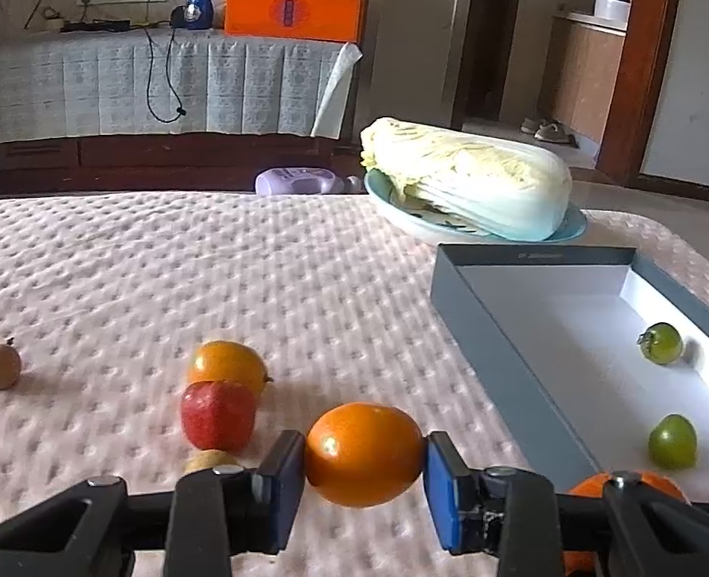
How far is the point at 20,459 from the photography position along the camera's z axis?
0.220 metres

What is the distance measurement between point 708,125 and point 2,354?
3070 millimetres

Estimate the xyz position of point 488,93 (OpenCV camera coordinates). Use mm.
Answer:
(842, -1238, 3369)

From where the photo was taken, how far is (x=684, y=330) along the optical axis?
13.81 inches

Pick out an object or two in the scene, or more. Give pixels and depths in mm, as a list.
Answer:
- yellow-orange fruit (223, 360): 262 mm
- grey box (518, 368): 263 mm
- cabbage (464, 186): 465 mm
- red fruit (217, 414): 229 mm
- smooth orange fruit (363, 456): 136 mm

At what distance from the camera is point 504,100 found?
11.179ft

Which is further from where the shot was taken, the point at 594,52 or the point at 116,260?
the point at 594,52

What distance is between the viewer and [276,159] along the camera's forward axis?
1.757 meters

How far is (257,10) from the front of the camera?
5.031ft

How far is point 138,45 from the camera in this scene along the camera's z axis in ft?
4.893

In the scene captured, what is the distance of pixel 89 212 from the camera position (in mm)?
451

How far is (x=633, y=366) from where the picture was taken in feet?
1.096

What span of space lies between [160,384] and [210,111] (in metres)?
1.518

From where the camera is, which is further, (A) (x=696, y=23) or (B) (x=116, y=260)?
(A) (x=696, y=23)

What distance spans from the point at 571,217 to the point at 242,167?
1.406m

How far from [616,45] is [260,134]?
6.960 feet

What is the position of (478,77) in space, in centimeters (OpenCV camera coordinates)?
(76.6, -132.3, 331.7)

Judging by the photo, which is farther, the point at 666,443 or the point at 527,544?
the point at 666,443
